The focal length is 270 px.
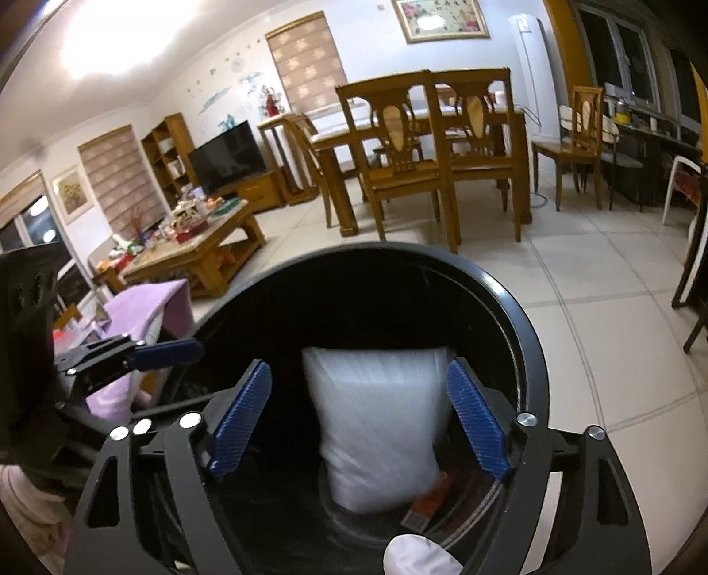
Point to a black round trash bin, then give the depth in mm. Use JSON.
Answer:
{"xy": [523, 322], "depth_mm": 138}

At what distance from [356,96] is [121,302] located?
3.638ft

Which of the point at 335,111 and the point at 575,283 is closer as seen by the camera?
the point at 575,283

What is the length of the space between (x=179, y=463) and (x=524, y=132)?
1.754 meters

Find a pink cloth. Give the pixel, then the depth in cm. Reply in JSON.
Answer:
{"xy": [142, 319], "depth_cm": 28.5}

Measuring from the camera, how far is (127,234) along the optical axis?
2.872 meters

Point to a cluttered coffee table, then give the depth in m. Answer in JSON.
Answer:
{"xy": [199, 239], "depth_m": 1.616}

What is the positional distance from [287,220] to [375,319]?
2.620m

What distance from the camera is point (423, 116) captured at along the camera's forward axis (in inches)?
42.74

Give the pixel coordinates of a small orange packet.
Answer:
(432, 500)

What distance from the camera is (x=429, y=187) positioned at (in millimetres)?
1248

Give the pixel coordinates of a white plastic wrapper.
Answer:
(381, 420)

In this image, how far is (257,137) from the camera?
112.71 inches

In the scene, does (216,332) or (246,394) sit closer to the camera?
(246,394)

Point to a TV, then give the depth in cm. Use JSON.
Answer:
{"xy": [228, 153], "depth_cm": 288.5}

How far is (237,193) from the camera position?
3075 millimetres

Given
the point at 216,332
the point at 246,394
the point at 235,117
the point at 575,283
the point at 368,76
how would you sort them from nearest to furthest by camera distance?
the point at 246,394, the point at 216,332, the point at 575,283, the point at 368,76, the point at 235,117

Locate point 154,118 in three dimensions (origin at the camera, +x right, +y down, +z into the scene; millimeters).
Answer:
(-3326, -2943, 2876)

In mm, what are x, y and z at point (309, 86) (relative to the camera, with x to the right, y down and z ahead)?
(-549, -2517, 2546)

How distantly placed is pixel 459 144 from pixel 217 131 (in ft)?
11.225

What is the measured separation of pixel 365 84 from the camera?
881 mm

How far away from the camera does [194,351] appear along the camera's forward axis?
0.162 metres

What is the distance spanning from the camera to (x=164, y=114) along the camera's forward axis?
2.845m
